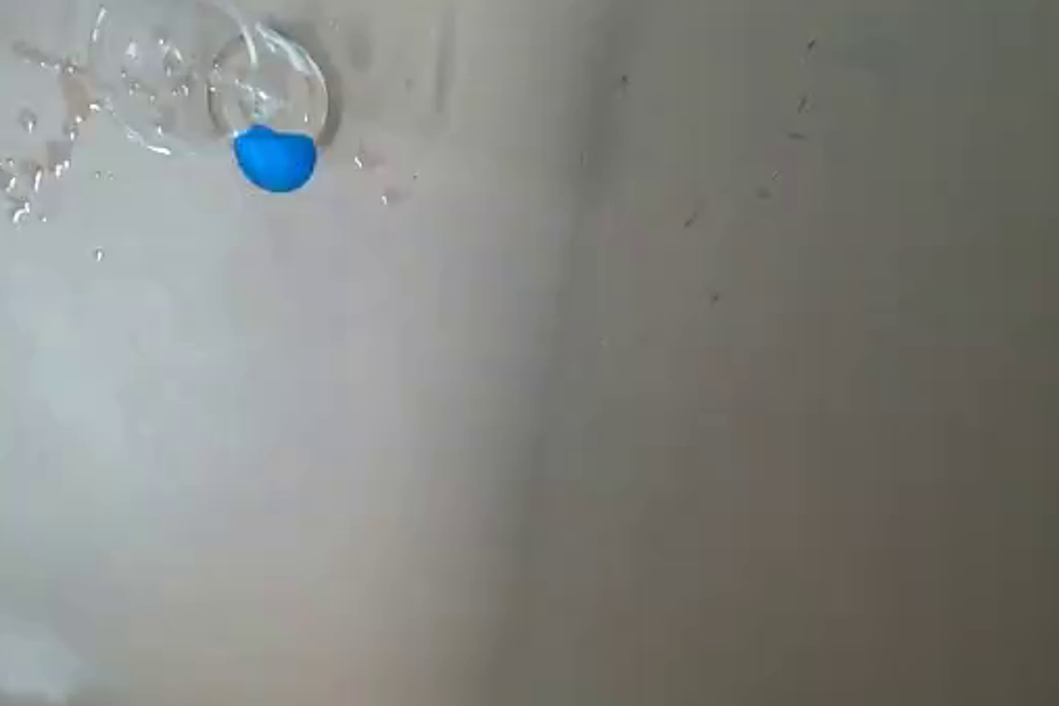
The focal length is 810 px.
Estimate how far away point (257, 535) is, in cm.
62.6
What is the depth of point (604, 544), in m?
0.614
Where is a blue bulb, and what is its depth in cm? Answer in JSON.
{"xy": [278, 163], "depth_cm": 36.1}
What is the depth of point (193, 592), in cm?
64.1
